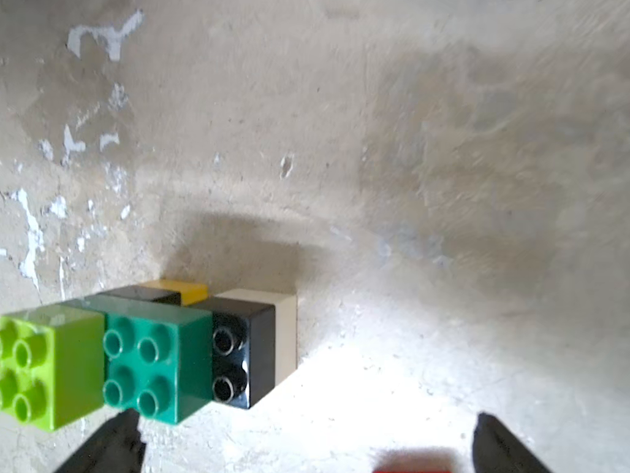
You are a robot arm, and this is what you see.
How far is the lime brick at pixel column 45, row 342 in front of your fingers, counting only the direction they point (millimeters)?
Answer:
37 millimeters
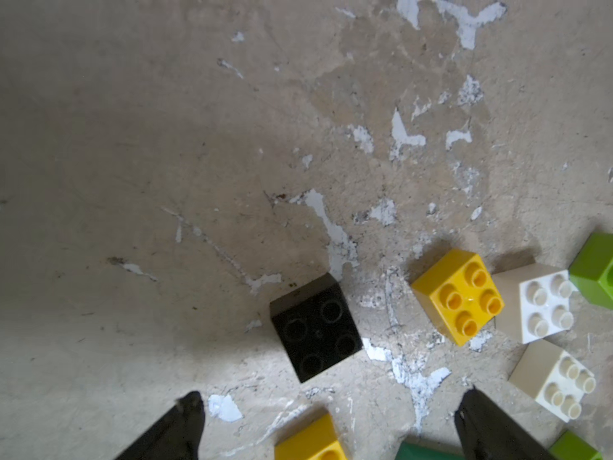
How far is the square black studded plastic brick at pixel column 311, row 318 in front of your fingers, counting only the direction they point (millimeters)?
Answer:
32 millimeters
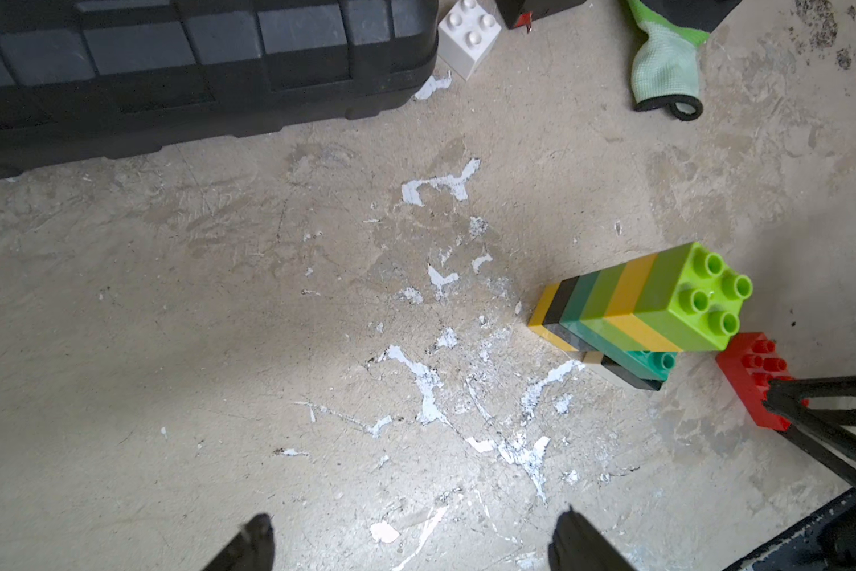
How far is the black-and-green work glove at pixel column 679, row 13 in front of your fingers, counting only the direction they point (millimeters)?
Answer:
286 millimeters
